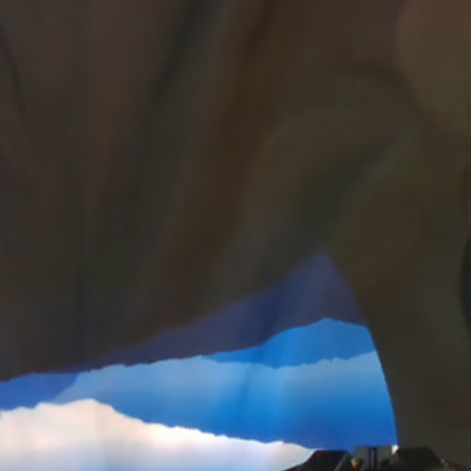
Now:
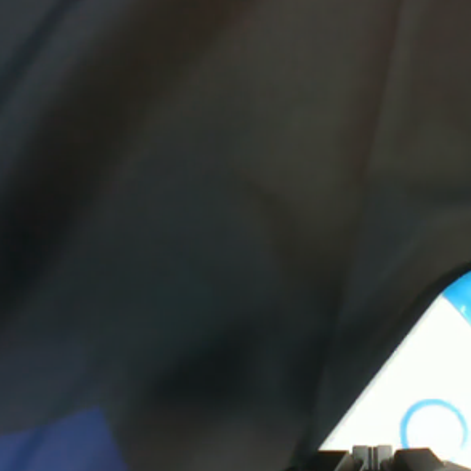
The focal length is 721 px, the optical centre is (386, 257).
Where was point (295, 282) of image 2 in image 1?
[436, 131]
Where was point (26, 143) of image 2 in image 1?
[218, 70]
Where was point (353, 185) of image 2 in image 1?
[460, 49]
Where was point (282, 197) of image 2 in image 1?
[412, 70]
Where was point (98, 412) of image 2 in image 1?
[321, 256]
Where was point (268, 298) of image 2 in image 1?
[420, 147]
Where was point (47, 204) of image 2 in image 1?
[244, 112]
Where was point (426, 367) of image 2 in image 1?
out of view
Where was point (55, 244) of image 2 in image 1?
[258, 140]
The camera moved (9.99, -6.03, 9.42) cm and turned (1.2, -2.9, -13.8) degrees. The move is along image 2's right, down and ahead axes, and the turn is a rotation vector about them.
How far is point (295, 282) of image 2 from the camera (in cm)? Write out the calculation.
In image 1: (436, 131)
Lens distortion: small
Corrected for the turn = (436, 131) rotated by (-1.2, 2.9, 13.8) degrees = (499, 166)
Shift in x = 499 - 295 = 204 px
Pixels from centre = 499 - 386 = 113 px
Depth = (focal length * move right - pixels from centre * move ahead) / shift = (721 * 9.99 - 113 * 9.42) / 204 = (7202.79 - 1064.46) / 204 = 6138.33 / 204 = 30.1 cm
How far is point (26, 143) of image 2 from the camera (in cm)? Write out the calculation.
In image 1: (218, 70)
Lens distortion: small
Corrected for the turn = (218, 70) rotated by (-1.2, 2.9, 13.8) degrees = (303, 58)
Shift in x = 303 - 26 = 277 px
Pixels from centre = 303 - 386 = -83 px
Depth = (focal length * move right - pixels from centre * move ahead) / shift = (721 * 9.99 - (-83) * 9.42) / 277 = (7202.79 - (-781.86)) / 277 = 7984.65 / 277 = 28.8 cm
